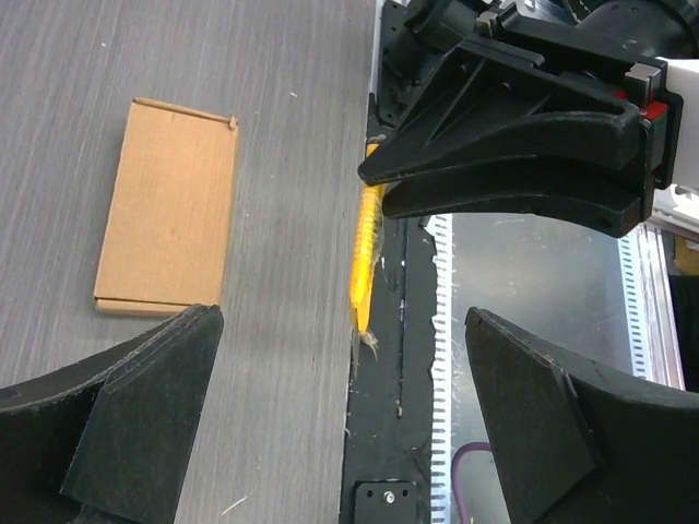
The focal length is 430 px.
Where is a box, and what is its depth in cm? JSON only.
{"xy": [168, 224], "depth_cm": 35.3}
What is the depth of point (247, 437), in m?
0.39
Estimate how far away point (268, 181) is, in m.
0.46
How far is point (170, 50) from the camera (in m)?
0.44
